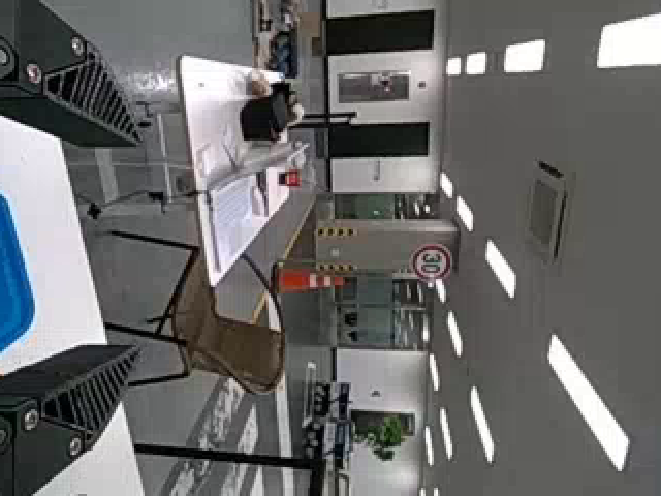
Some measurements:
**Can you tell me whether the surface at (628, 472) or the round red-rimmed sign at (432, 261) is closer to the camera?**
The surface at (628, 472)

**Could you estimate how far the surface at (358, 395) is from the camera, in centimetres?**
972.8cm

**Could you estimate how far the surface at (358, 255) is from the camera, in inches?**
344.1in

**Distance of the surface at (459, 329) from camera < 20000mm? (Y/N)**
Y

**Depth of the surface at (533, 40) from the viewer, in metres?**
4.761m

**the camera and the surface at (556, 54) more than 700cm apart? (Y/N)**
N

